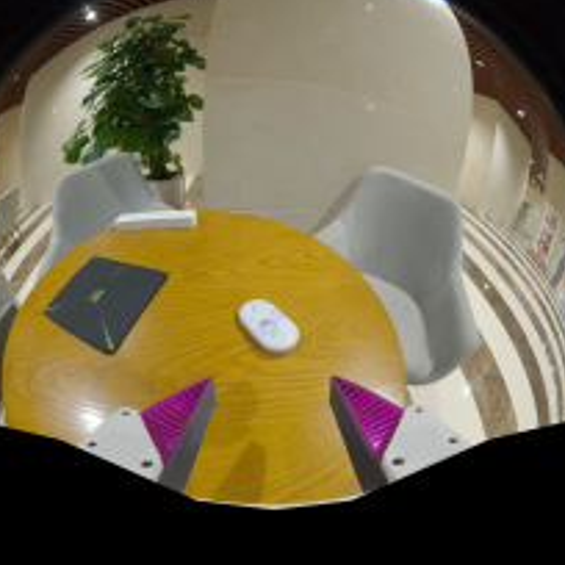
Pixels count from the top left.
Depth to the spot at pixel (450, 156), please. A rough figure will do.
about 99 cm
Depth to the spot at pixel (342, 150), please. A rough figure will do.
about 95 cm
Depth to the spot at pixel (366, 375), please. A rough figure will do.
about 32 cm
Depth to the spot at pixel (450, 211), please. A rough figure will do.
about 83 cm
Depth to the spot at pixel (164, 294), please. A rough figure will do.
about 39 cm
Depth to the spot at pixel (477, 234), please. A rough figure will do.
about 354 cm
